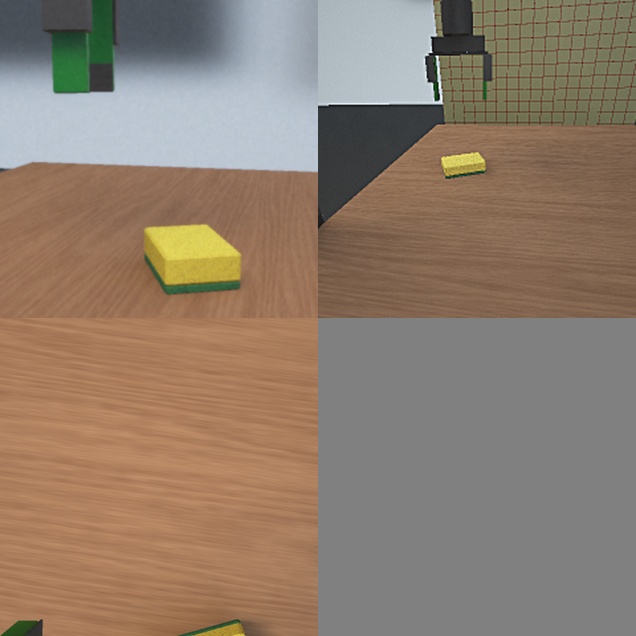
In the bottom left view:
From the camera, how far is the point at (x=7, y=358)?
28.4 centimeters
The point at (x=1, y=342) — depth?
28.5 centimeters
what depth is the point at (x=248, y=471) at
26.9 centimeters
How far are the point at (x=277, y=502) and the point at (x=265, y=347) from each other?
11.1 centimeters
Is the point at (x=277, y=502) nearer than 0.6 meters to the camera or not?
Yes
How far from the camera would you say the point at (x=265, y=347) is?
26.8 centimeters
